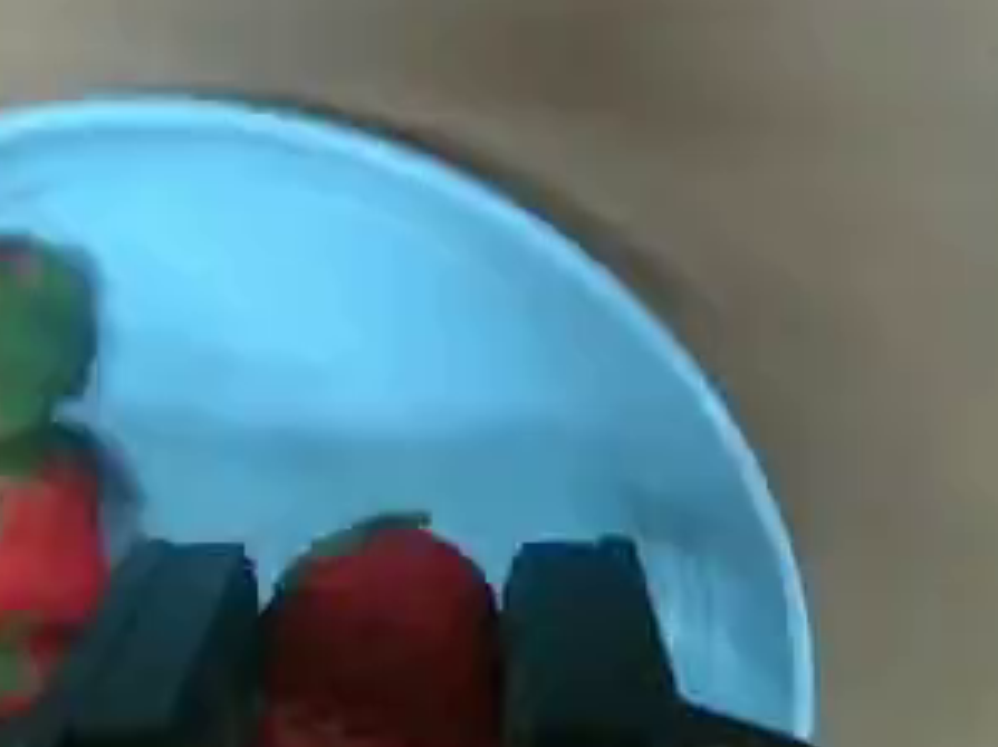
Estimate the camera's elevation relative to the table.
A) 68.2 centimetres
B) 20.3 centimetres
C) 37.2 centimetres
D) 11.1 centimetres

B

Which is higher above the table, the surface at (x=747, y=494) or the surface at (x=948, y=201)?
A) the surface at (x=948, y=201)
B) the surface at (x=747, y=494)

B

